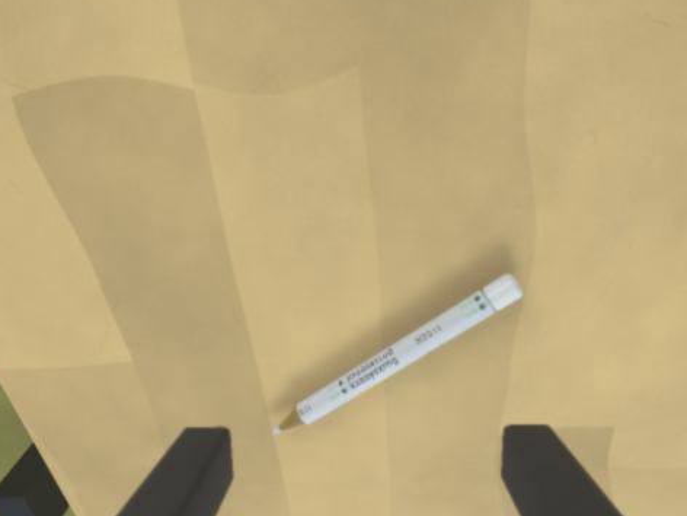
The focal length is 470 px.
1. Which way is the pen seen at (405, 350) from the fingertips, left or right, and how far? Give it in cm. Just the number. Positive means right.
1.3
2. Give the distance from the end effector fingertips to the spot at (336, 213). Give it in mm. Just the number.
67
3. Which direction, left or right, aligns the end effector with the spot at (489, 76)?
right
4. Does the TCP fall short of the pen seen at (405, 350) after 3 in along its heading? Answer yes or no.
No.
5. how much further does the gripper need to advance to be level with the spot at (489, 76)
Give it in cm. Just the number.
2.5
